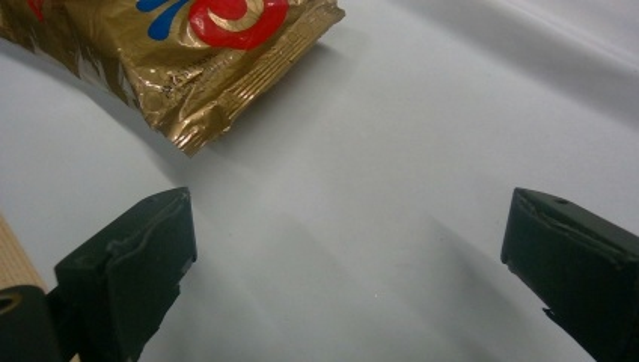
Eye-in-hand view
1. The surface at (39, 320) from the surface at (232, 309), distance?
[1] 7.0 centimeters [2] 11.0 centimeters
1
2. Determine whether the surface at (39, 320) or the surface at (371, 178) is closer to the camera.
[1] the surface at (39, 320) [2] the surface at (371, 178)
1
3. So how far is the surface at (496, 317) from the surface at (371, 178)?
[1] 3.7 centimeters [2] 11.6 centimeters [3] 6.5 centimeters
3
